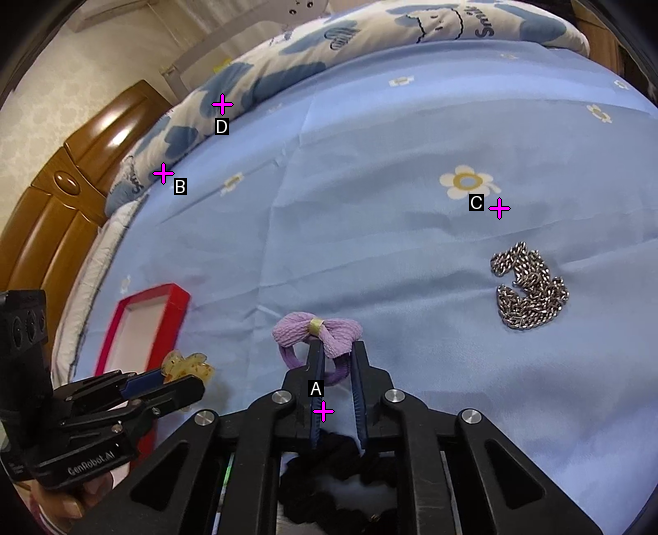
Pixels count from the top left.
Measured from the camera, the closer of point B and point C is point C.
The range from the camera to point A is 0.138 m.
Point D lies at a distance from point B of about 0.342 m.
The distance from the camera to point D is 0.577 m.
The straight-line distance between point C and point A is 0.186 m.
